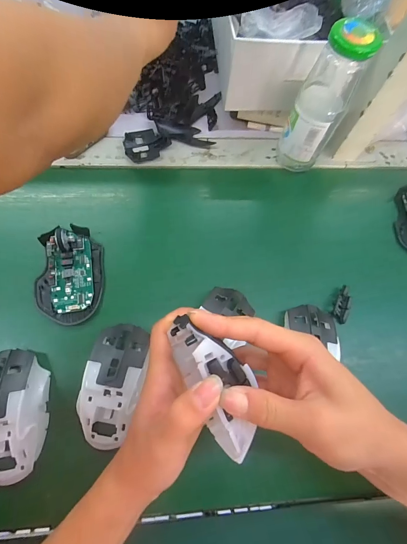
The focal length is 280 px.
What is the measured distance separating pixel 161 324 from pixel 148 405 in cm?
5.9

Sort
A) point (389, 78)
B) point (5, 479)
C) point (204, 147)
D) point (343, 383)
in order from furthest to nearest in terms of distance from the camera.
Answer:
point (204, 147) → point (389, 78) → point (5, 479) → point (343, 383)

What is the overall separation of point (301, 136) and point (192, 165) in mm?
148

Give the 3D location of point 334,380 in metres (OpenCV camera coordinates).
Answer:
(0.084, 0.069, 0.182)

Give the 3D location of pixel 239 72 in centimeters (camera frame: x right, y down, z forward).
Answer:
(4.2, -23.5, 33.4)

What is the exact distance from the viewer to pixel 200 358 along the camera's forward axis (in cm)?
18.4

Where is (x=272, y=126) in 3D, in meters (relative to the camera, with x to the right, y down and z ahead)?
(0.104, -0.220, 0.429)

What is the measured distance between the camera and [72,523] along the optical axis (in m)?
0.21

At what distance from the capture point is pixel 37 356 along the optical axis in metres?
0.30

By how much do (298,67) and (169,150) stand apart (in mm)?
187

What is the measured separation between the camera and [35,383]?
0.28 meters

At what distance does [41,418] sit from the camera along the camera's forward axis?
0.27m

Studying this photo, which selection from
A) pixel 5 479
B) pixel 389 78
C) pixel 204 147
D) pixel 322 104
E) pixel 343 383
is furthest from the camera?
pixel 204 147

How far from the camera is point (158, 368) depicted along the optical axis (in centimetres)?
21.7

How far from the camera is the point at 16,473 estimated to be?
0.26 m

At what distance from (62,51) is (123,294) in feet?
1.49

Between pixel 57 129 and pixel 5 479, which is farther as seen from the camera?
pixel 5 479

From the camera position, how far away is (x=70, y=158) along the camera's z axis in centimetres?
39.1

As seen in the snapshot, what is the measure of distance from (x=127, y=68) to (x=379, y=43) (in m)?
0.23

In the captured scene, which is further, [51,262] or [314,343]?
[51,262]

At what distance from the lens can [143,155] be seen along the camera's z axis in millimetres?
398

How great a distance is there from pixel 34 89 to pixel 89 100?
49 mm

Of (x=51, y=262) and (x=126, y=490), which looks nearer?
(x=126, y=490)
